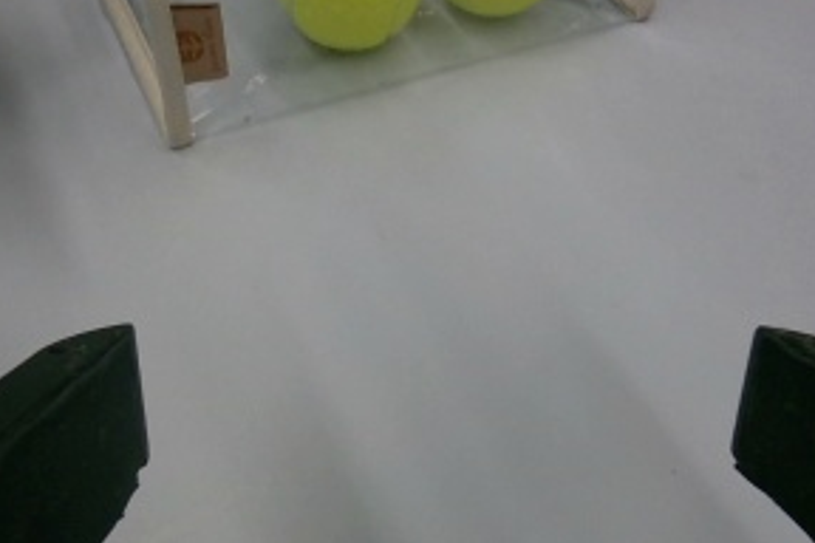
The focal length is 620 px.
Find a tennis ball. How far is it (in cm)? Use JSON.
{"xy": [352, 4], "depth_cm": 26.6}
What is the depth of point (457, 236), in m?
0.241
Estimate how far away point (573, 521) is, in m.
0.186
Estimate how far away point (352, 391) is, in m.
0.206
